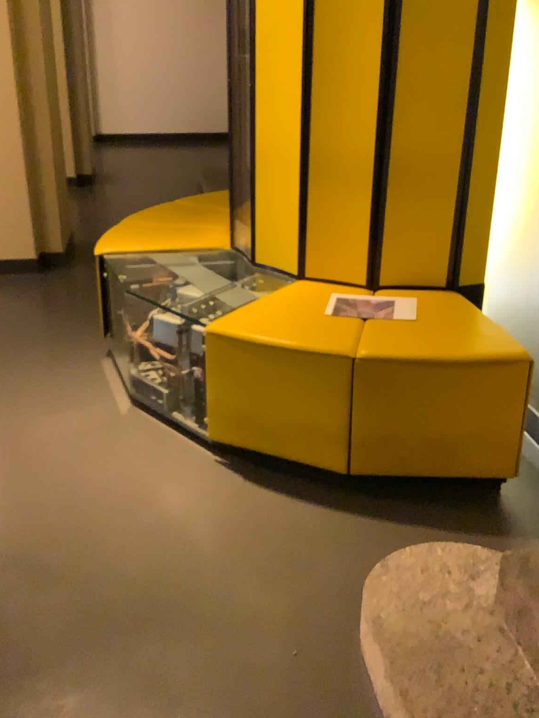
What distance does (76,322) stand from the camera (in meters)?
3.76

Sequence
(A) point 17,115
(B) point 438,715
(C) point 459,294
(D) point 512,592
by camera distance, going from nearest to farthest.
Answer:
(B) point 438,715, (D) point 512,592, (C) point 459,294, (A) point 17,115

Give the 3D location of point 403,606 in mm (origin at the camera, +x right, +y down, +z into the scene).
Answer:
(309, 572, 1777)

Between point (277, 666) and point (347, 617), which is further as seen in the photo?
point (347, 617)

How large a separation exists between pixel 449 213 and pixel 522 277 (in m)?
0.39

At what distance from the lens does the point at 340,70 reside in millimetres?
2507

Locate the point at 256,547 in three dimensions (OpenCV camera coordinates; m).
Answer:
(-0.04, 0.54, 2.19)

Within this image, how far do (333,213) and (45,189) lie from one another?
239 cm

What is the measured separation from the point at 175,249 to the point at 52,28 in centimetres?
186

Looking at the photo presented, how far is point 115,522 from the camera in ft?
7.49

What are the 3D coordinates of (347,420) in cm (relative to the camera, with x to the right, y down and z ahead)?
(24, 19, 234)

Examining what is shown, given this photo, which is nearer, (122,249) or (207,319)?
(207,319)

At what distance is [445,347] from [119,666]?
4.11ft

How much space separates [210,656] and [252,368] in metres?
0.90

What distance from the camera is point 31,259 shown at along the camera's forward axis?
179 inches

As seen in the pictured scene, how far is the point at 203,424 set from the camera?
104 inches

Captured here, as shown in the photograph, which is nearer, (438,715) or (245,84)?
(438,715)

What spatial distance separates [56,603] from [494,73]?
2.09m

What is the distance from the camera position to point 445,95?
2.49 metres

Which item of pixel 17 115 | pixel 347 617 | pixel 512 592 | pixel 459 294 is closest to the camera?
pixel 512 592

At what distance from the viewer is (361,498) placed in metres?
2.43

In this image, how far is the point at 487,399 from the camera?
7.55 ft

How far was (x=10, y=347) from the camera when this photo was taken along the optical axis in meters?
3.46
